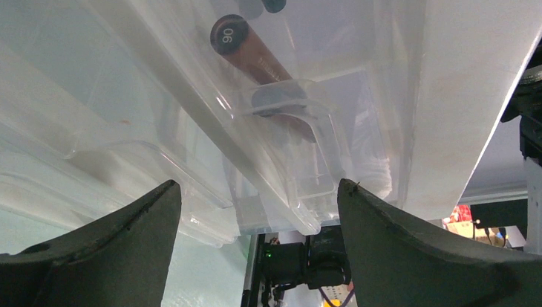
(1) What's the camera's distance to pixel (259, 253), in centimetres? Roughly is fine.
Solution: 49
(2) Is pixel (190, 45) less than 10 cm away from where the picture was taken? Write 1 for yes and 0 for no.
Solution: 1
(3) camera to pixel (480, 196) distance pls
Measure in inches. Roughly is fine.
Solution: 30
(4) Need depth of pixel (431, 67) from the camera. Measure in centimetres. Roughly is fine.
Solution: 8
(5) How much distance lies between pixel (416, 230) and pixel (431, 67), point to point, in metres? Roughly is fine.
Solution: 0.04
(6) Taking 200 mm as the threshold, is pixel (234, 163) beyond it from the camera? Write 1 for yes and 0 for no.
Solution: 0
